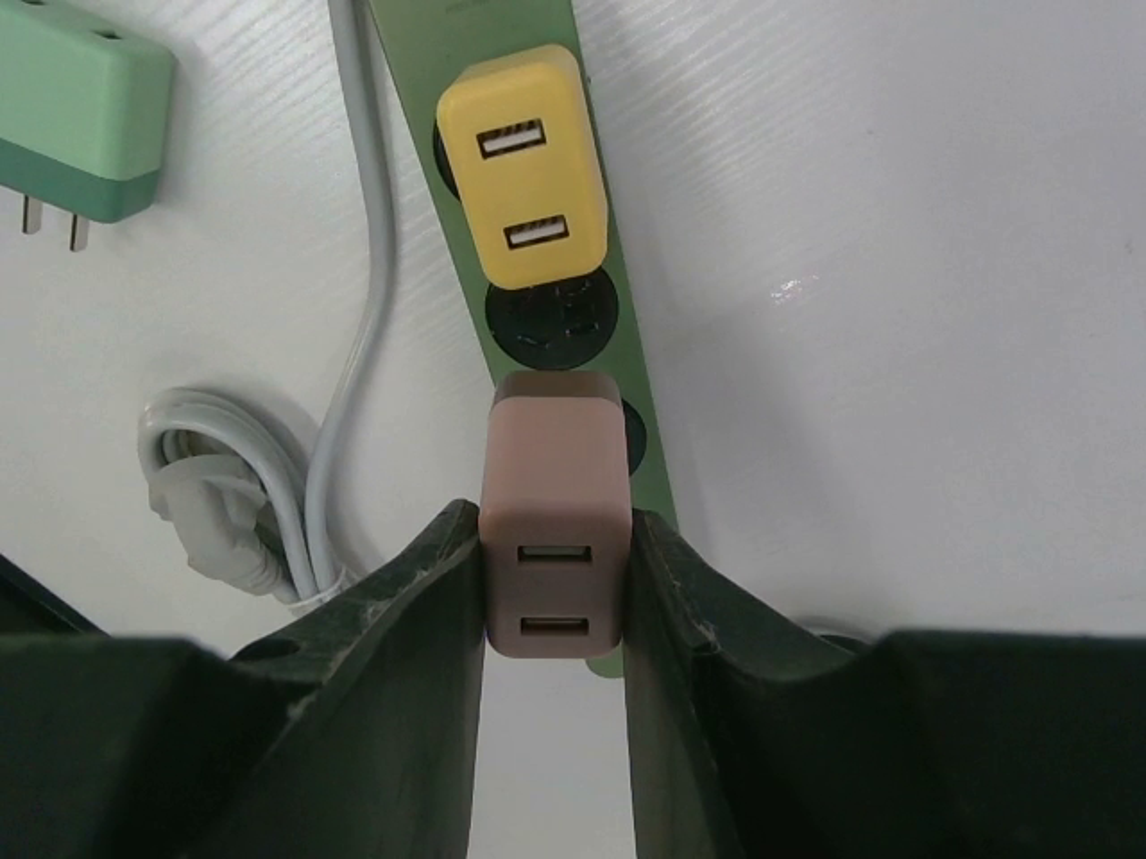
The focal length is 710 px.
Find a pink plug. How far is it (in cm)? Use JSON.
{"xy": [554, 527], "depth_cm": 11.8}
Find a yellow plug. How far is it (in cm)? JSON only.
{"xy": [523, 163], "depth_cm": 12.9}
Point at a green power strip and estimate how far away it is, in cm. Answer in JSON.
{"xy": [634, 331], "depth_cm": 19.9}
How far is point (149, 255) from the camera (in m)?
0.215
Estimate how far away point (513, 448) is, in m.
0.126
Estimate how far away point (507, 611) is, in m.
0.126
